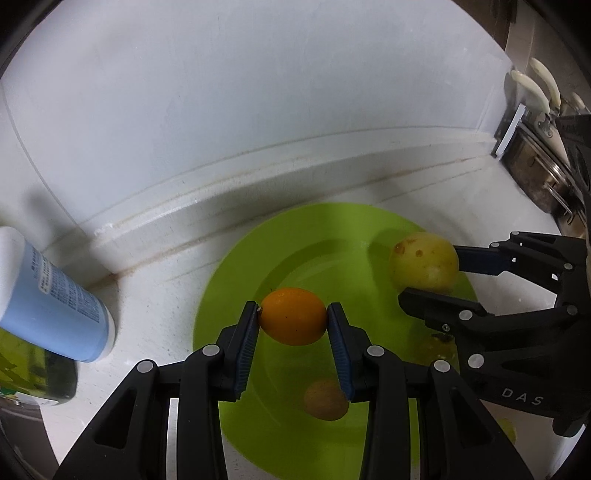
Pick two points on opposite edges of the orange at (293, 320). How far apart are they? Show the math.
Actual size: about 3.0 cm
Opposite edges: (293, 287), (293, 345)
Apparent size = 345 - 287 = 58 px
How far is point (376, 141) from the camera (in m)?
0.21
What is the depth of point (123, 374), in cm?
12.4
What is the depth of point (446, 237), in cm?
20.5
